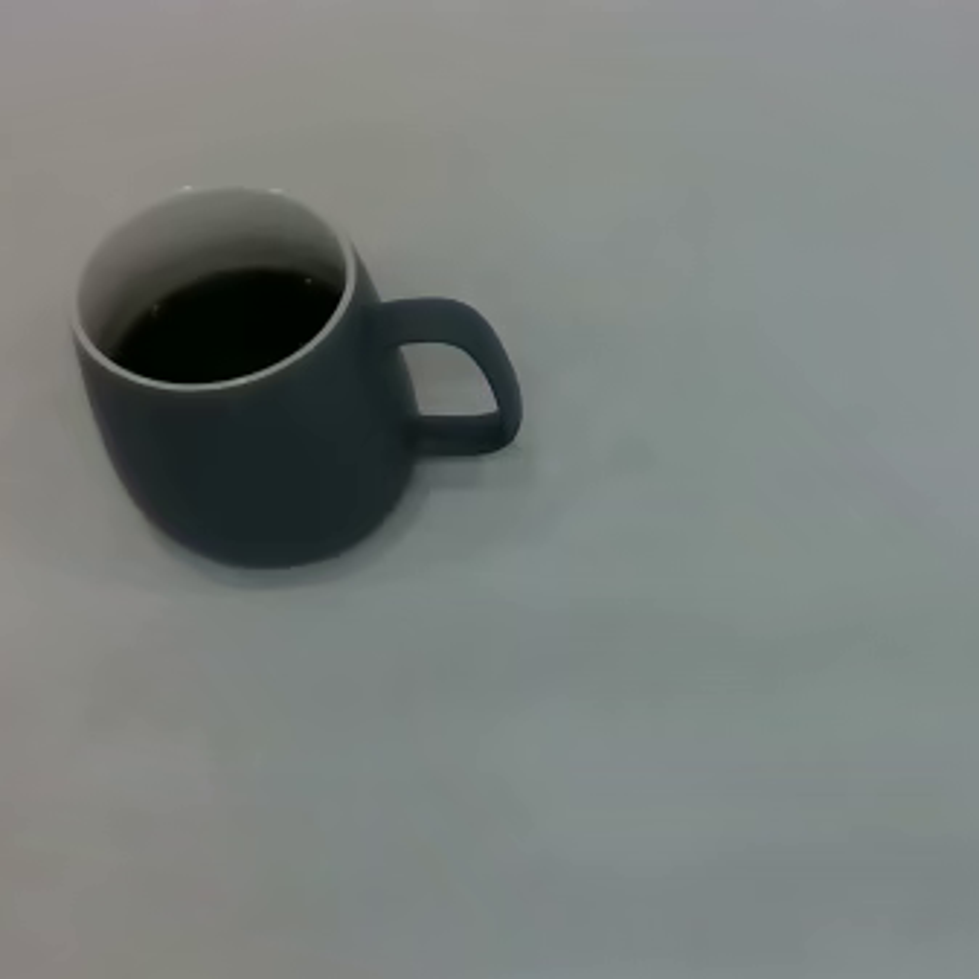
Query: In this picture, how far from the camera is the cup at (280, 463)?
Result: From the lens, the cup at (280, 463) is about 52 centimeters away.
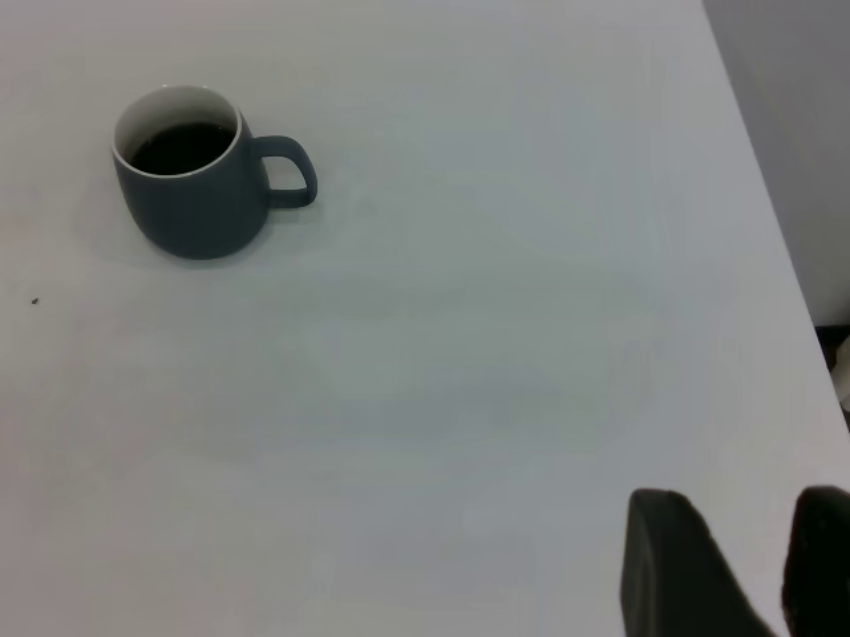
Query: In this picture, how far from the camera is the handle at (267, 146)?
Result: From the lens, the handle at (267, 146) is about 55 centimeters away.
